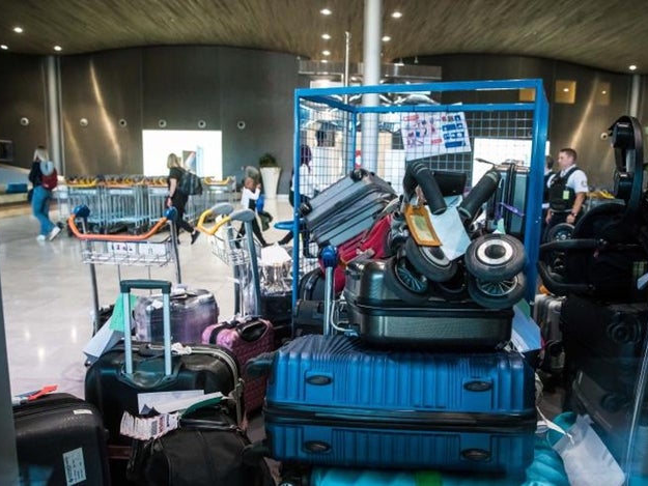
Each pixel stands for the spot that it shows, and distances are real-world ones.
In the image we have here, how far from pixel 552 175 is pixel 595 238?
4402 mm

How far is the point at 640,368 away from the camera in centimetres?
168

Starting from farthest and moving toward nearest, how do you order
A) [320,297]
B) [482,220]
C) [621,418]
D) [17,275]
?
[17,275] > [320,297] > [482,220] > [621,418]

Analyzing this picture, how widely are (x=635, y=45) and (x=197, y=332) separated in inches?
553

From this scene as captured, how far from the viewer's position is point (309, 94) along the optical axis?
296cm

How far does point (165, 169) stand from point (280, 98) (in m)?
4.43

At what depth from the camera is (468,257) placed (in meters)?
1.43

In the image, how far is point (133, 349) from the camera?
7.10 feet

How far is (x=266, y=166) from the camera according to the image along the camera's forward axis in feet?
52.0

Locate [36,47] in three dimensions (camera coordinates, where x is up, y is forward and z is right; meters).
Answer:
(5.92, 15.60, -8.66)

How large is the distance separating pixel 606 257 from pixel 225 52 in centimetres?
1530

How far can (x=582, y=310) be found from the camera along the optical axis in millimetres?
2059

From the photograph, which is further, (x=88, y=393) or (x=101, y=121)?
(x=101, y=121)

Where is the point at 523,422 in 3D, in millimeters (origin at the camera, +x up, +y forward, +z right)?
(-531, 1458, 589)

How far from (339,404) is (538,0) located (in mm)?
10555

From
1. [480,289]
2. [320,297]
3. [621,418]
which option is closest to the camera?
[480,289]

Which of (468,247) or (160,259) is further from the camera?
(160,259)

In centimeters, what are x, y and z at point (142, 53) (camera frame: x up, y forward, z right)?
(581, 1564, -554)

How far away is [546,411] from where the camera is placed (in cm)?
264

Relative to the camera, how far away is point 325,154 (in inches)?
158

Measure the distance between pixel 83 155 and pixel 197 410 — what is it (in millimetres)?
17296

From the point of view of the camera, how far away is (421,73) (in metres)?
11.3

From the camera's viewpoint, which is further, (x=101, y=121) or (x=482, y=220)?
(x=101, y=121)
